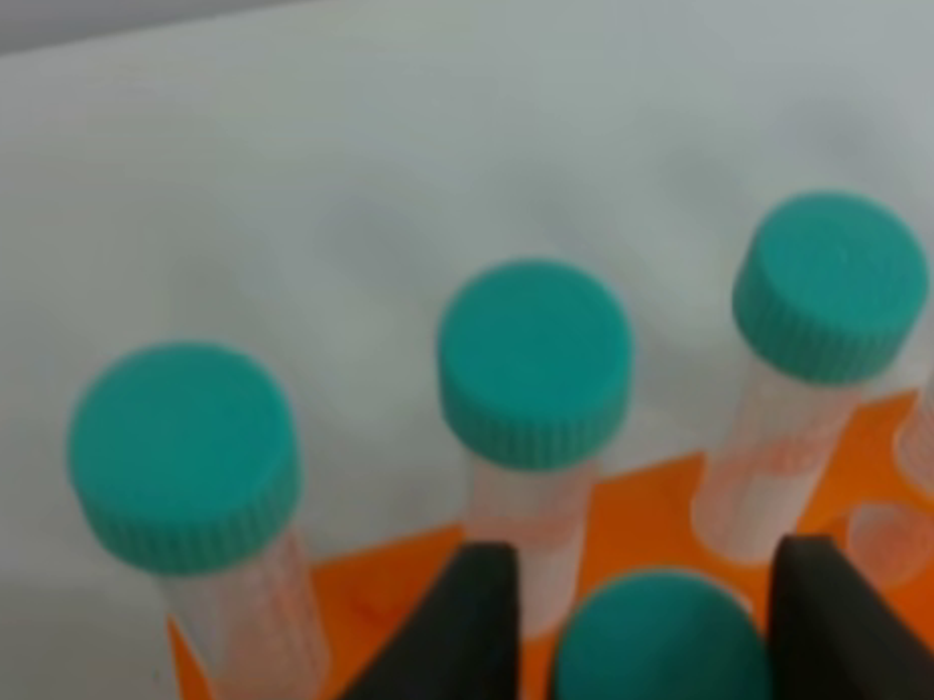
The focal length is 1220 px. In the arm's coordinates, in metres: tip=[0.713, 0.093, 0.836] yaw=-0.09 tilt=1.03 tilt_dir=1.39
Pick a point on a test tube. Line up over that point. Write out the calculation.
Test tube: at (660, 682)
Where the gripper would land: (647, 628)
Error right in the image ~ -0.002 m
Error up in the image ~ -0.011 m
Image right, in the arm's axes = (cos(yaw), sin(yaw)) = (cos(-0.09), sin(-0.09)) = (0.996, -0.090)
Image up, in the arm's axes = (-sin(yaw), cos(yaw)) = (0.090, 0.996)
Move = error right * image right + error up * image up = -0.002 * (0.996, -0.090) + (-0.011) * (0.090, 0.996) = (-0.003, -0.011) m
New position = tip + move = (0.713, 0.093) + (-0.003, -0.011) = (0.710, 0.082) m
Length of the move = sqrt((-0.003)**2 + (-0.011)**2) = 0.011 m
Lined up to begin with (within 0.02 m)? 0.011 < 0.02, so yes
